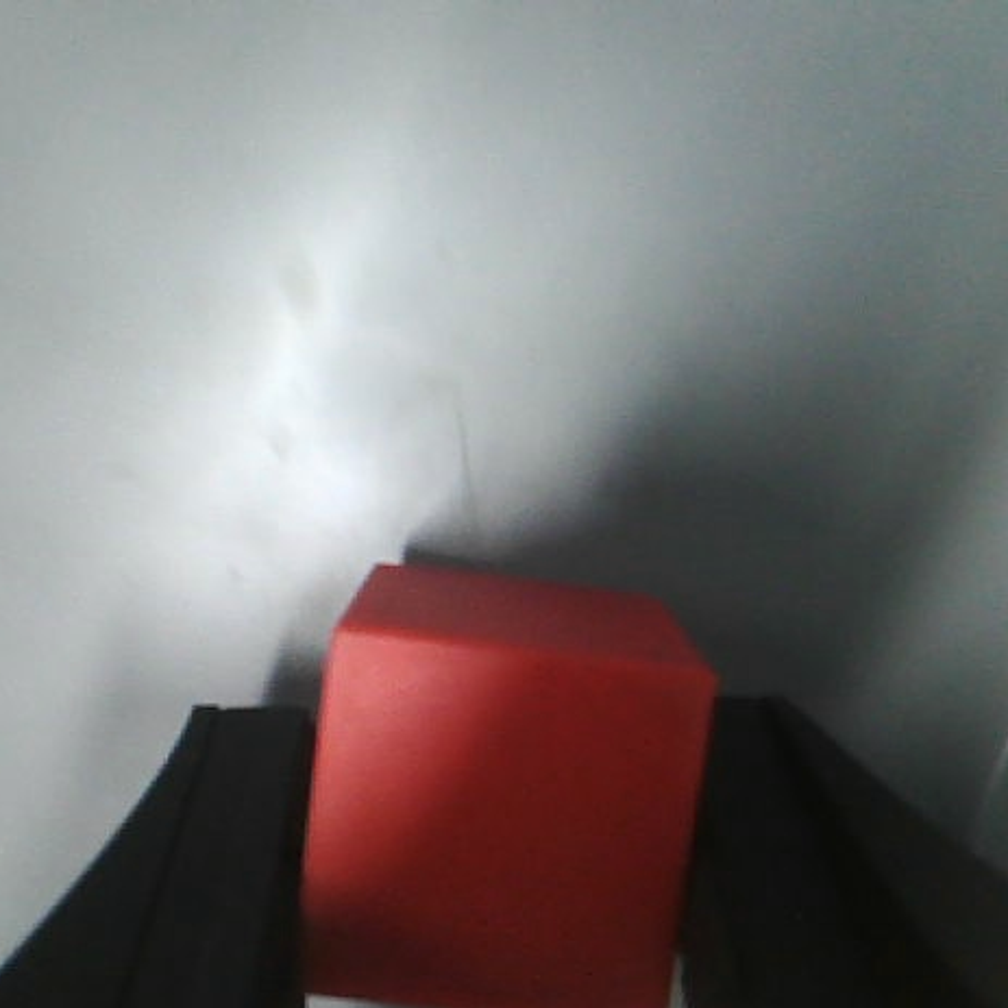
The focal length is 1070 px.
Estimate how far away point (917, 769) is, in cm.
13.5
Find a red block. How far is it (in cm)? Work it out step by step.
Pixel: (514, 728)
Endpoints: (314, 771), (694, 823)
Size in the image = √((694 − 314)² + (823 − 771)²) = 384 px
True size ≈ 3.3 cm
Distance from the camera = focal length × true size ÷ size in the image = 1070 × 3.3 ÷ 384 = 9.2 cm
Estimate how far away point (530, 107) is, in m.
0.13
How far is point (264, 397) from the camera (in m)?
0.13
